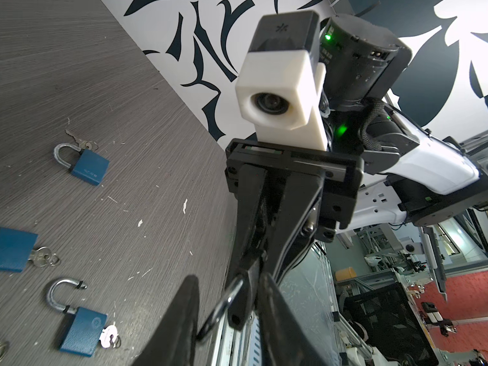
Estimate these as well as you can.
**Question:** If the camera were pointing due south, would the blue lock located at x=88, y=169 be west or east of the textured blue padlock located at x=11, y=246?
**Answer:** west

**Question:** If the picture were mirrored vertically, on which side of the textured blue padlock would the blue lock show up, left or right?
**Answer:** right

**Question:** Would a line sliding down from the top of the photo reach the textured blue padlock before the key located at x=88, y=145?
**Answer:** no

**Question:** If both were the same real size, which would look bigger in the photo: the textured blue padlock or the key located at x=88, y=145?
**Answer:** the textured blue padlock

